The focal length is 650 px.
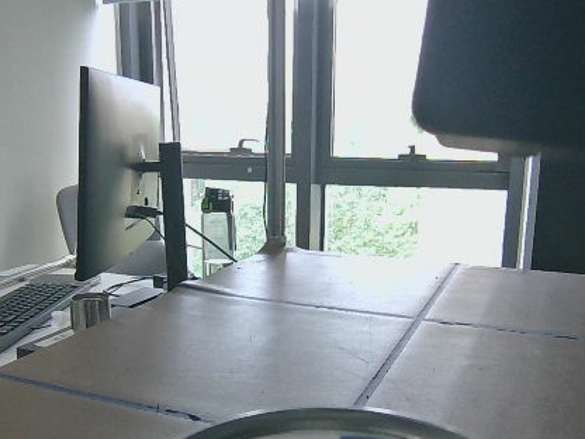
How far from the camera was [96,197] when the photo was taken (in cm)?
100.3

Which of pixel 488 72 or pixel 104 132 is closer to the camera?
pixel 488 72

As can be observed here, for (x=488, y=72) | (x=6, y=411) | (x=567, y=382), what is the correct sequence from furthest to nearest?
(x=567, y=382) → (x=6, y=411) → (x=488, y=72)

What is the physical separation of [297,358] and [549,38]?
673 millimetres

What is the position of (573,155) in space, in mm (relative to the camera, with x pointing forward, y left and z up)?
(127, -54, 12)

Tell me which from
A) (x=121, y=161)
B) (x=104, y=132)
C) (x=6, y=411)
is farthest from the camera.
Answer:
(x=121, y=161)

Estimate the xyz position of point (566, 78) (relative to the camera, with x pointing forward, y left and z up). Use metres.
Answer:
(0.124, -0.051, 0.026)

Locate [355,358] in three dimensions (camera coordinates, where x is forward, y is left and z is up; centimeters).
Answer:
(76.9, -7.4, -16.5)

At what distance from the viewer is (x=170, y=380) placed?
694 millimetres

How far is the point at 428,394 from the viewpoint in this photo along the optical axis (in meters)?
0.664

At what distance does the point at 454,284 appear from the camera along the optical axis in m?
1.127

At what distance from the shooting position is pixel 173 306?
97.5 cm

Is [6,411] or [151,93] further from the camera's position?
[151,93]

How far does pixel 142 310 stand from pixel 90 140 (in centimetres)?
26.3

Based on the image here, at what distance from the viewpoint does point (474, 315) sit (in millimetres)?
947

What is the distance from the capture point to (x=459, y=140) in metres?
0.137

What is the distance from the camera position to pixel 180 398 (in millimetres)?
649

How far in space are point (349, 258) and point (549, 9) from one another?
4.017 feet

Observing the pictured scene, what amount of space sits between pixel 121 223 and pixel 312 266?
369 millimetres

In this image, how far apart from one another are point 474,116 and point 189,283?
0.990 metres

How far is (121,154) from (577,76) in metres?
1.056

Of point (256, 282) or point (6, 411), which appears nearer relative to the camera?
point (6, 411)

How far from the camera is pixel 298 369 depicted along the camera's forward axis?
2.398 ft
